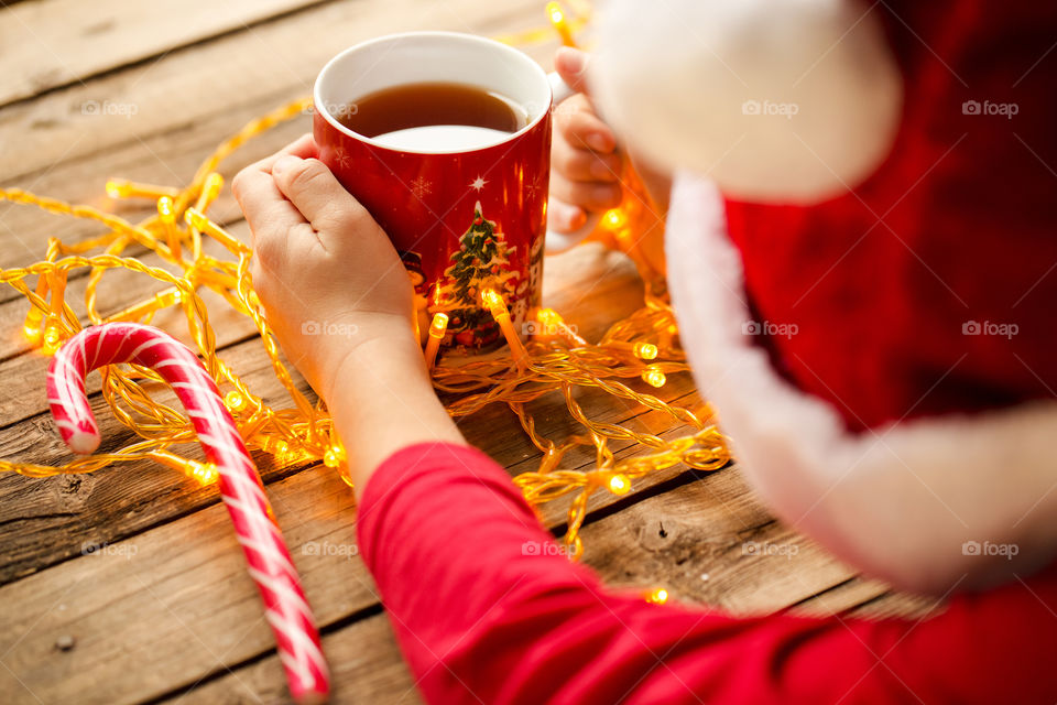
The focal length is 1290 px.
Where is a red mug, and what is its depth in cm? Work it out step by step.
Location: (445, 182)
Edge pixels: (396, 34), (500, 340)
Span in the image = √((500 − 396)² + (340 − 34)²) = 323 px
True span ≈ 11.2 cm
Depth = focal length × true span ÷ span in the image = 1290 × 11.2 ÷ 323 = 44.7 cm
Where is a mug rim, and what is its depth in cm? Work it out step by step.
Location: (437, 34)
Edge pixels: (312, 91), (549, 87)
Span in the image = √((549 − 312)² + (91 − 87)²) = 237 px
True span ≈ 8.1 cm
Depth = focal length × true span ÷ span in the image = 1290 × 8.1 ÷ 237 = 44.1 cm
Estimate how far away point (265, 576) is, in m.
0.416
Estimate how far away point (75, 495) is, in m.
0.453
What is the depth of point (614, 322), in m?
0.528
